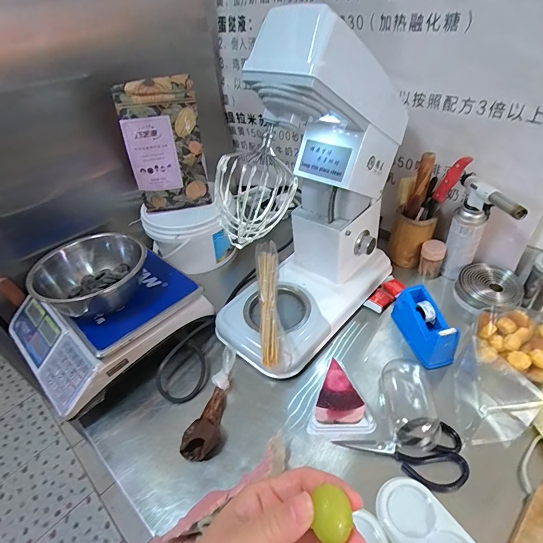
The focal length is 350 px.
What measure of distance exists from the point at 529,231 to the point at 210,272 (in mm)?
707

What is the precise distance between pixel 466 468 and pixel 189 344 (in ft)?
1.67

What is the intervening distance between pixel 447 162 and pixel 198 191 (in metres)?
0.56

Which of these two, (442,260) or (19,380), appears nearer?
(442,260)

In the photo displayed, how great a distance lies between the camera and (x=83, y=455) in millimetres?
1330

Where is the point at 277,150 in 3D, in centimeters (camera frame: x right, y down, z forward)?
(1.7, -35.3, 101.2)

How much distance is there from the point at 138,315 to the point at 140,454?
0.23 metres

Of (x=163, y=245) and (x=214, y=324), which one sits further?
(x=163, y=245)

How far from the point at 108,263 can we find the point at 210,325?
257 millimetres

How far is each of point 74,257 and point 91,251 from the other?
40mm

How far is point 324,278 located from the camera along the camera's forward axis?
0.78 meters

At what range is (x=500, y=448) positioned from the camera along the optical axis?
0.57 metres

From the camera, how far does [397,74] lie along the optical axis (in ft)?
2.33

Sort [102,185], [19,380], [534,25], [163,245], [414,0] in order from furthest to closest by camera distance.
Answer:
[19,380] > [102,185] > [163,245] > [414,0] > [534,25]

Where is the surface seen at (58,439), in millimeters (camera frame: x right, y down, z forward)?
(-841, 665, 1376)

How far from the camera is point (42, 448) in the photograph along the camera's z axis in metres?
1.36

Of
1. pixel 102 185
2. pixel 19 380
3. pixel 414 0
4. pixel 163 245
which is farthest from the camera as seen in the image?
pixel 19 380

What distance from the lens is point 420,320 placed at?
0.65 metres

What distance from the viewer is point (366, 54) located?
525mm

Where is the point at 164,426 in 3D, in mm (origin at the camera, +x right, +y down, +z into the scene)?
(-188, 272, 612)

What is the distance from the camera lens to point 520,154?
24.81 inches

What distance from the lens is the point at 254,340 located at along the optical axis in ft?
2.28

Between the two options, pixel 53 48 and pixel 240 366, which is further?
pixel 53 48
